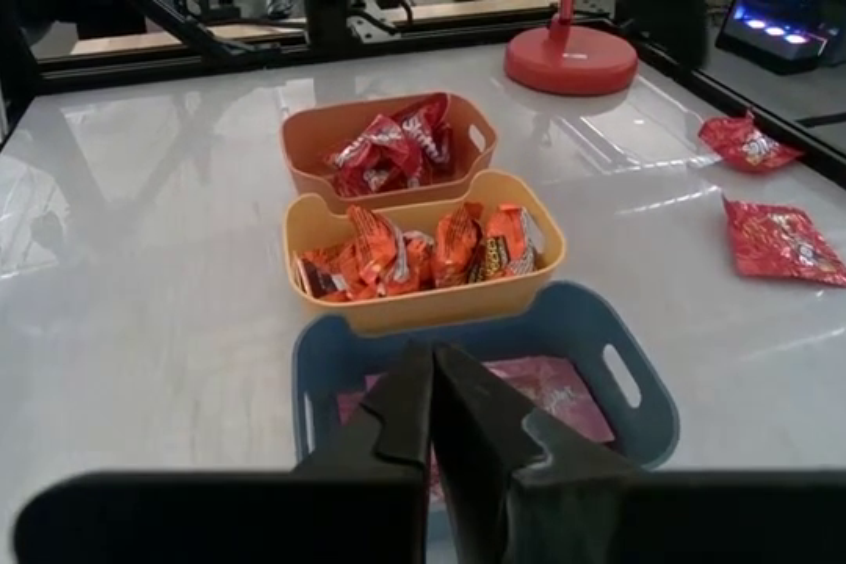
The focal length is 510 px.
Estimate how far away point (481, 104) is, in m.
0.544
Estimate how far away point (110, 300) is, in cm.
34.6
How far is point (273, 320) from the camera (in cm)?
32.9
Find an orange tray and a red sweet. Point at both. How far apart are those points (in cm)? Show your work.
Orange tray: pixel (317, 130), depth: about 41.1 cm
Red sweet: pixel (749, 149), depth: about 43.3 cm
Gap in the image plane: about 36.6 cm
Depth gap = 43.3 - 41.1 = 2.2 cm
Total distance = sqrt(gap in the image plane^2 + depth gap^2) = sqrt(36.6^2 + 2.2^2) = 36.7 cm
